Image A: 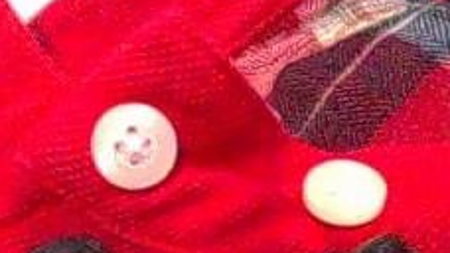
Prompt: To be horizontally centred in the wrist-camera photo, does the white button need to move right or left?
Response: right

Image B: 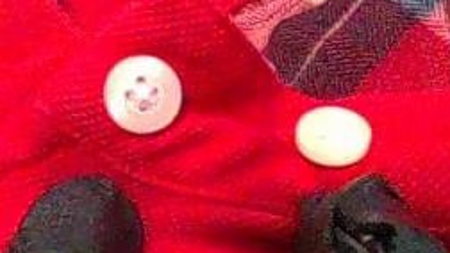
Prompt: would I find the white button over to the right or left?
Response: left

